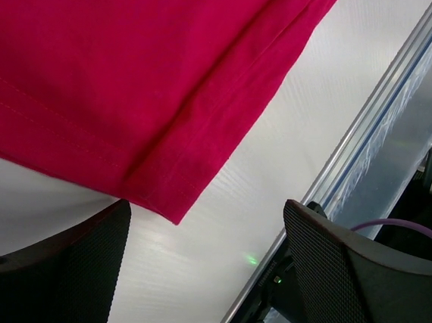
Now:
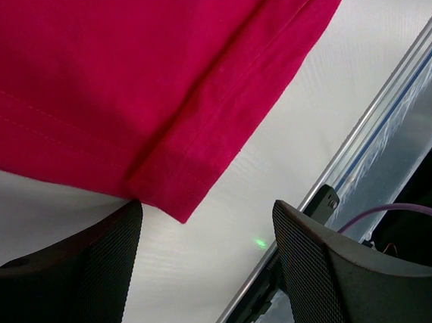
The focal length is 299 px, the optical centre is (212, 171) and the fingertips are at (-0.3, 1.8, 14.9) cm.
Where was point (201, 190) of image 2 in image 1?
[193, 193]
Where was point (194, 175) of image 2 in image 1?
[186, 179]
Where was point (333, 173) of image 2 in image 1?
[320, 191]
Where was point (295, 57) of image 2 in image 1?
[276, 77]
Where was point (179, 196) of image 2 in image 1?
[172, 197]
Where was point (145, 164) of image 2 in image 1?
[142, 166]
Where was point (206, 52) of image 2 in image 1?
[198, 69]
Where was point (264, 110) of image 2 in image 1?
[250, 122]
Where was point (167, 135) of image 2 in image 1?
[163, 140]
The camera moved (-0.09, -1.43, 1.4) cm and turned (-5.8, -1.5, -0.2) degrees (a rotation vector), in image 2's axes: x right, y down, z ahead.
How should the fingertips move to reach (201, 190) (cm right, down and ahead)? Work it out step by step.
In image 1: (193, 193)
Lens distortion: small
With the camera's turn undone = (193, 193) rotated by (5.8, 1.5, 0.2) degrees = (201, 163)
Shift in y = 163 - 190 = -27 px
Pixels from centre = 163 - 171 = -8 px
Depth = (focal length * move down - pixels from centre * move ahead) / shift = (299 * (-1.43) - (-8) * 1.4) / (-27) = (-427.57 - (-11.2)) / (-27) = -416.37 / (-27) = 15.4 cm
Right of the camera = (x - centre x) * depth / focal length = (201 - 212) * 15.4 / 299 = -0.6 cm
Down from the camera = (y - centre y) * depth / focal length = (190 - 171) * 15.4 / 299 = 1.0 cm
From the fingertips = (right, down, depth) - fingertips = (-0.6, 1.0, 15.4) - (-0.3, 1.8, 14.9) = (-0.3, -0.8, 0.5) cm
Between the fingers? maybe
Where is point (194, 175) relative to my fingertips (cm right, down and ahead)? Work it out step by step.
In image 1: (186, 179)
Lens distortion: small
With the camera's turn undone = (186, 179) rotated by (5.8, 1.5, 0.2) degrees = (194, 149)
Shift in y = 149 - 175 = -26 px
Pixels from centre = 149 - 171 = -22 px
Depth = (focal length * move down - pixels from centre * move ahead) / shift = (299 * (-1.43) - (-22) * 1.4) / (-26) = (-427.57 - (-30.8)) / (-26) = -396.77 / (-26) = 15.3 cm
Right of the camera = (x - centre x) * depth / focal length = (194 - 212) * 15.3 / 299 = -0.9 cm
Down from the camera = (y - centre y) * depth / focal length = (175 - 171) * 15.3 / 299 = 0.2 cm
From the fingertips = (right, down, depth) - fingertips = (-0.9, 0.2, 15.3) - (-0.3, 1.8, 14.9) = (-0.6, -1.6, 0.4) cm
Between the fingers? maybe
